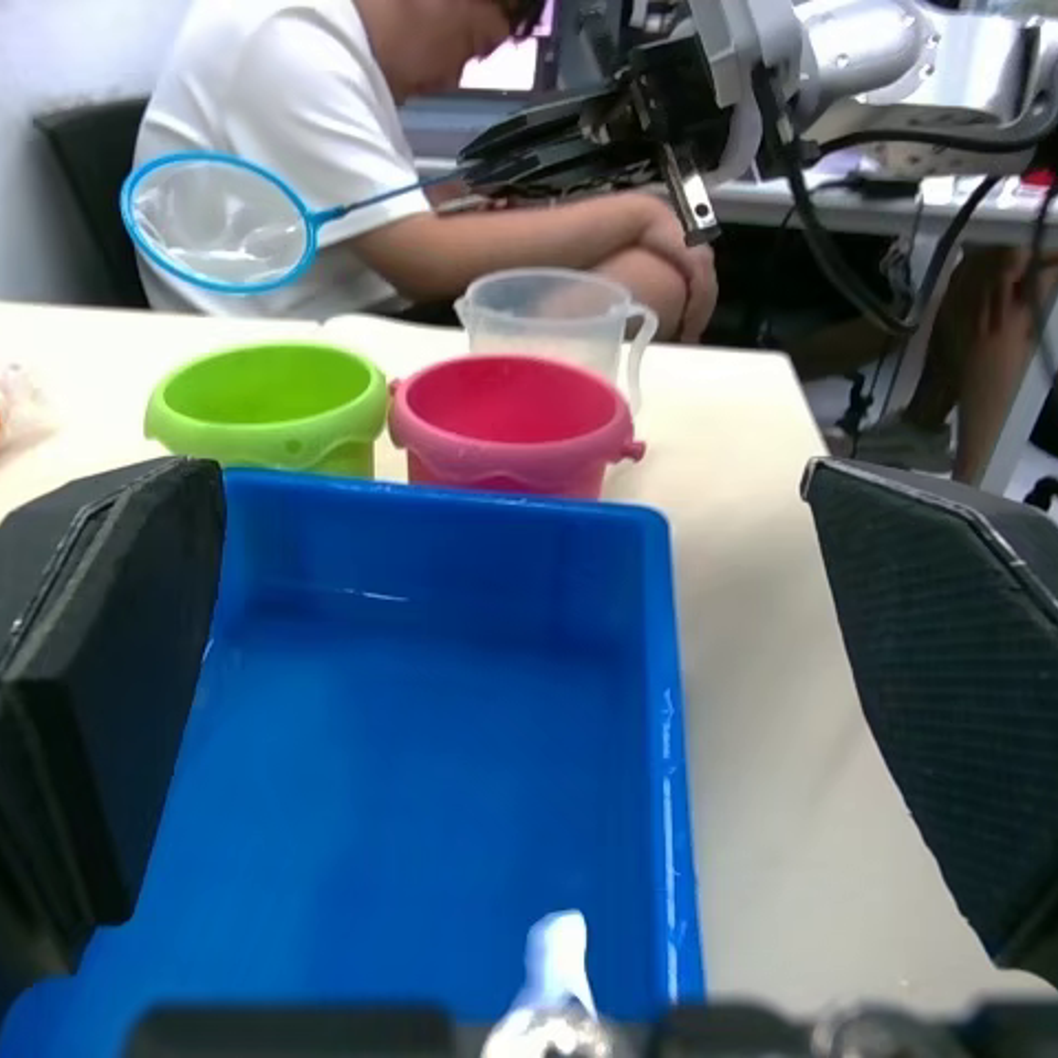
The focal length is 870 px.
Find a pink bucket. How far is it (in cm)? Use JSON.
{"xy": [497, 424], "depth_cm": 44.9}
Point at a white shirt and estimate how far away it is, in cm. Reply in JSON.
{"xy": [272, 82], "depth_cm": 88.5}
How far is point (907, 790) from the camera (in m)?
0.08
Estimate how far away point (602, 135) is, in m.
0.36
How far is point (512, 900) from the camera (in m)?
0.26
